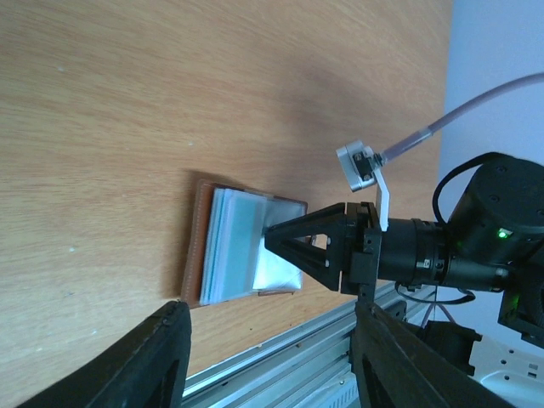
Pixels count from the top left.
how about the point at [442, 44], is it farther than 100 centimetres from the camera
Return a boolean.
False
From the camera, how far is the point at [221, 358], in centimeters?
31.4 centimetres.
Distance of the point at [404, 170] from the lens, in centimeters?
59.2 centimetres.
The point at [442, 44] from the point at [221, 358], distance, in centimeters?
72.7 centimetres.
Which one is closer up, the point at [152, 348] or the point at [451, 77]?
The point at [152, 348].
